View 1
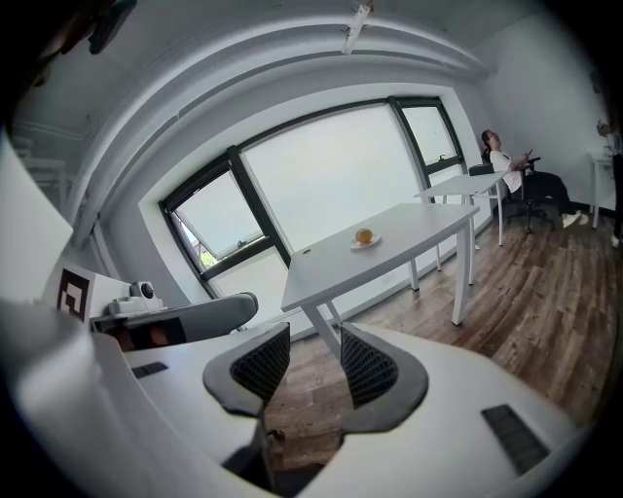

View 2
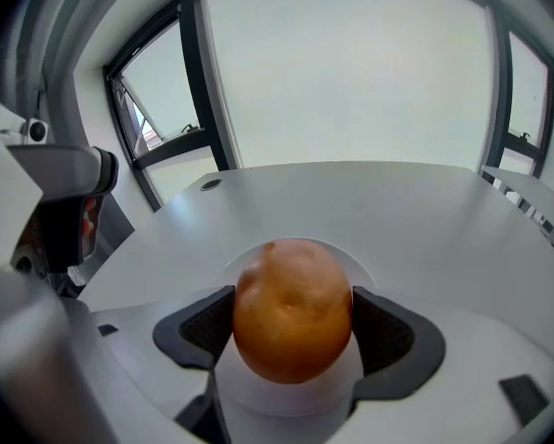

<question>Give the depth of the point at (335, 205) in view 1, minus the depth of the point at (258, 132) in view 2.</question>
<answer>0.61 m.</answer>
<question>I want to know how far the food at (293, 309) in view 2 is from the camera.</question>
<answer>Approximately 0.06 m.</answer>
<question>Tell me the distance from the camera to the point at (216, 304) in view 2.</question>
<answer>Approximately 0.07 m.</answer>
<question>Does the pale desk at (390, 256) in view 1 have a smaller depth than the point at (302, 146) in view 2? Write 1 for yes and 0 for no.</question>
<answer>1</answer>
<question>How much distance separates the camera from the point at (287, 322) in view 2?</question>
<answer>Approximately 0.06 m.</answer>
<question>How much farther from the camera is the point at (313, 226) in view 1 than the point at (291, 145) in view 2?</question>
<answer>0.65 m.</answer>
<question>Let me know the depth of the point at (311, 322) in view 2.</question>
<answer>Approximately 0.06 m.</answer>
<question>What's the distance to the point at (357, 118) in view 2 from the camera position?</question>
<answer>Approximately 0.51 m.</answer>
